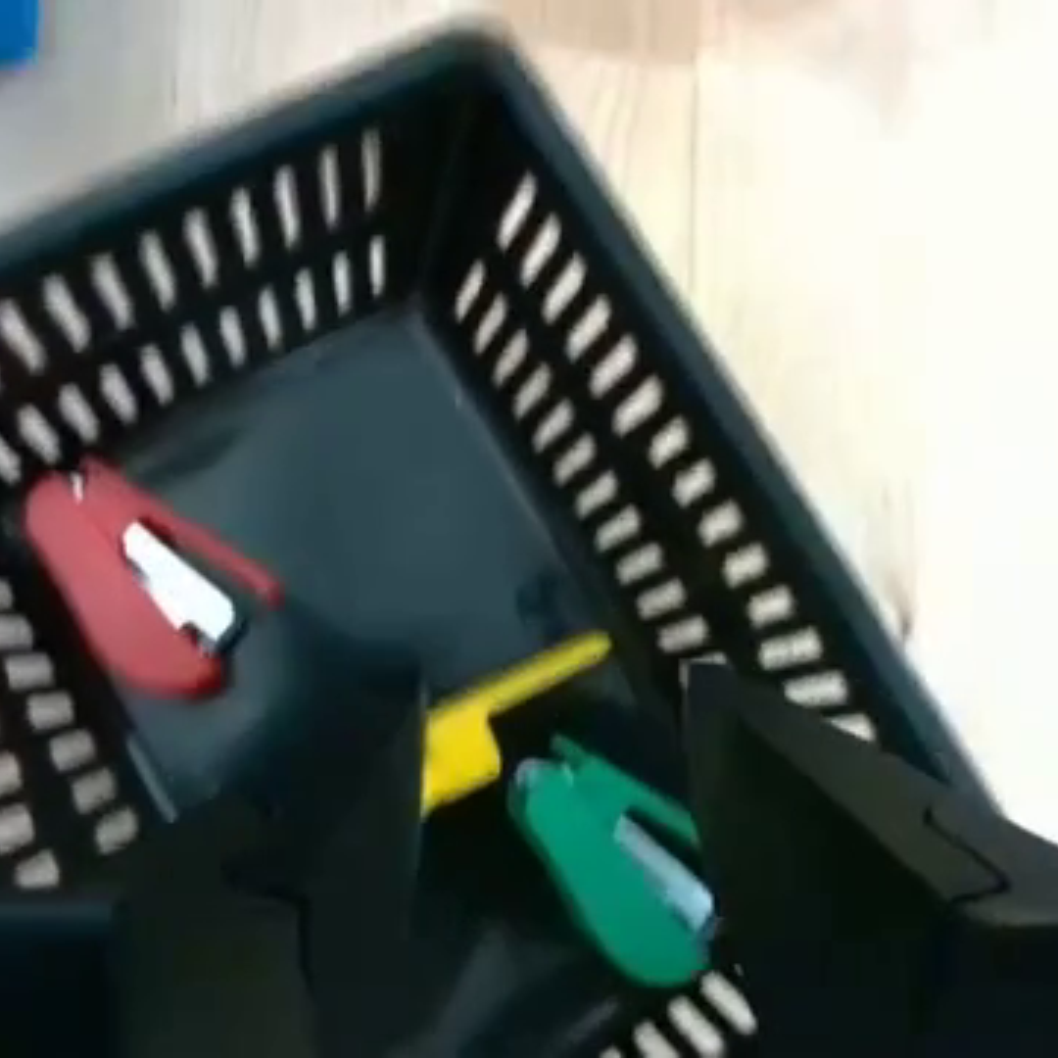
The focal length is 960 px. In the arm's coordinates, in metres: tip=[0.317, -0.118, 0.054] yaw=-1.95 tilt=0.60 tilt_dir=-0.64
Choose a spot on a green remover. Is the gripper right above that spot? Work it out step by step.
Green remover: at (609, 862)
Going straight down, the gripper lands at: (476, 720)
Offset right in the image ≈ 0.023 m
Offset up in the image ≈ -0.023 m
Image right, in the arm's axes = (cos(yaw), sin(yaw)) = (cos(-1.95), sin(-1.95)) = (-0.370, -0.929)
Image up, in the arm's axes = (-sin(yaw), cos(yaw)) = (0.929, -0.370)
Move = offset right · image right + offset up · image up = 0.023 · (-0.370, -0.929) + (-0.023) · (0.929, -0.370) = (-0.030, -0.013) m
New position = tip + move = (0.317, -0.118) + (-0.030, -0.013) = (0.287, -0.131) m
Length of the move = √((-0.030)² + (-0.013)²) = 0.033 m
Lined up (within 0.02 m)? 0.033 ≥ 0.02, so no
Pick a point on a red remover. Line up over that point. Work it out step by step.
Red remover: at (142, 577)
Going straight down, the gripper lands at: (476, 720)
Offset right in the image ≈ -0.055 m
Offset up in the image ≈ 0.022 m
Image right, in the arm's axes = (cos(yaw), sin(yaw)) = (cos(-1.95), sin(-1.95)) = (-0.370, -0.929)
Image up, in the arm's axes = (-sin(yaw), cos(yaw)) = (0.929, -0.370)
Move = offset right · image right + offset up · image up = -0.055 · (-0.370, -0.929) + 0.022 · (0.929, -0.370) = (0.041, 0.043) m
New position = tip + move = (0.317, -0.118) + (0.041, 0.043) = (0.358, -0.075) m
Length of the move = √(0.041² + 0.043²) = 0.059 m
Lined up before moving (within 0.02 m)? 0.059 ≥ 0.02, so no
